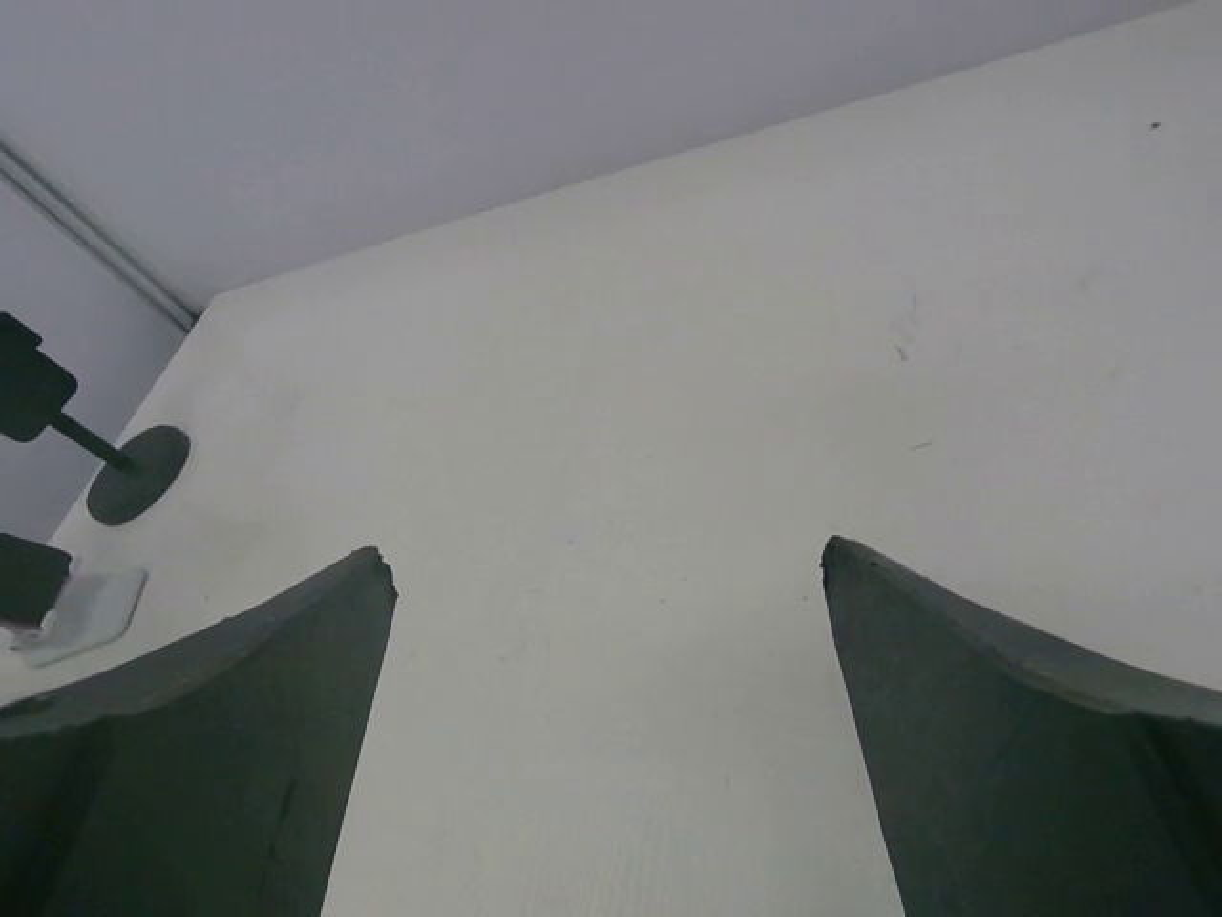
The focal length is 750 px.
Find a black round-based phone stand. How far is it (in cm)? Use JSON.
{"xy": [121, 495], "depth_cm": 69.1}
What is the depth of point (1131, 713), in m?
0.063
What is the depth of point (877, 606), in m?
0.119
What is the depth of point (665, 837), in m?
0.332
